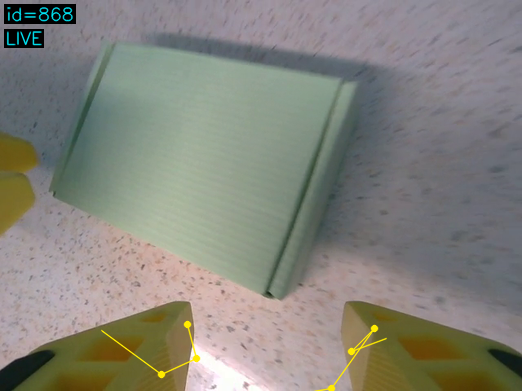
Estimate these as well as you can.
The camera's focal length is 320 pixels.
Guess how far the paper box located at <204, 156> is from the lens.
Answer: Around 15.7 cm
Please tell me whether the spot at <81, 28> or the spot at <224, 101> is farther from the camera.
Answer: The spot at <81, 28>
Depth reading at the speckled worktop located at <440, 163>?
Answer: Around 15.9 cm
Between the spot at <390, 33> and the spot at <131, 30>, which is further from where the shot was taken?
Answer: The spot at <131, 30>
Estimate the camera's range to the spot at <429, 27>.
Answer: Around 17.0 cm
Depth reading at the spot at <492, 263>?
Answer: Around 14.6 cm
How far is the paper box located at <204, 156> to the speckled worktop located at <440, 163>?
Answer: Around 11.7 cm
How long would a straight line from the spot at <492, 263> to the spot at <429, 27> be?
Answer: Around 12.6 cm
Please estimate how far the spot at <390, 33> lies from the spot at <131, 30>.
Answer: Around 18.8 cm
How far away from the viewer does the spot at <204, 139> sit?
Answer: Around 15.8 cm
